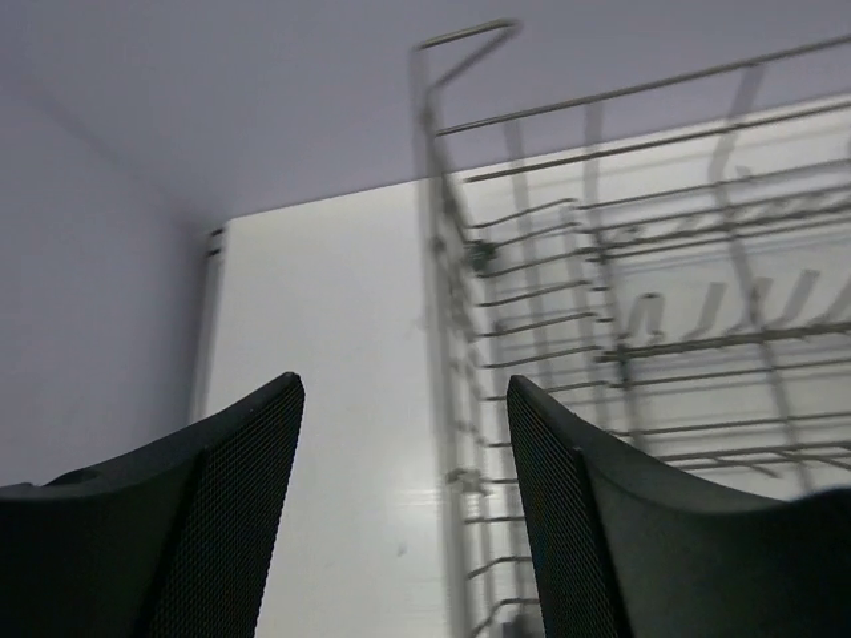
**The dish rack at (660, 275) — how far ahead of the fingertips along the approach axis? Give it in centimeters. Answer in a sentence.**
The gripper's remaining advance to be level with the dish rack at (660, 275) is 25.9 centimeters.

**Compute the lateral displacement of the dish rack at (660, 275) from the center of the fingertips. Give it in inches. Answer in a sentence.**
The off-center distance of the dish rack at (660, 275) from the gripper centerline is 8.7 inches right.

